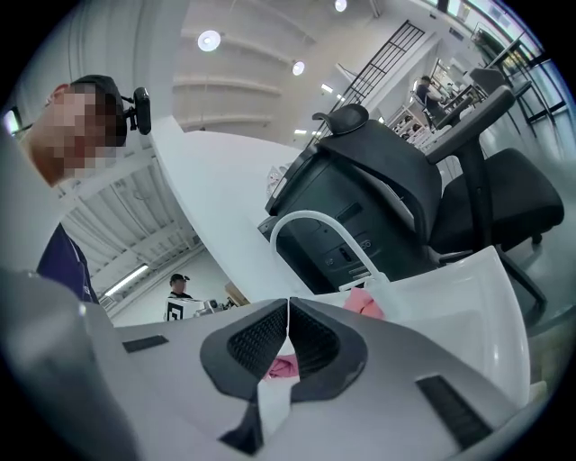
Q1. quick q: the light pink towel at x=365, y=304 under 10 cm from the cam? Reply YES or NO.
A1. NO

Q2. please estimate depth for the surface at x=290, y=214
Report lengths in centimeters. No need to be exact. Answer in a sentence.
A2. Along the camera's viewing axis, the surface at x=290, y=214 is 29 cm out.

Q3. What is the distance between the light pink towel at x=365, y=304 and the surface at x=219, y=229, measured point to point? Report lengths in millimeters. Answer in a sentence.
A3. Measured point to point, the light pink towel at x=365, y=304 and the surface at x=219, y=229 are 654 mm apart.

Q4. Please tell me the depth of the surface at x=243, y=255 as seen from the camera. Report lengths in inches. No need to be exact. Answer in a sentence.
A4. The depth of the surface at x=243, y=255 is 24 in.

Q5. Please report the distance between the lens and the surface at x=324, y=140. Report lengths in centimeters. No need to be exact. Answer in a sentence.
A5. In this image, the depth of the surface at x=324, y=140 is roughly 47 cm.

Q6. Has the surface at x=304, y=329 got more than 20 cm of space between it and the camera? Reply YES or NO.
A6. NO

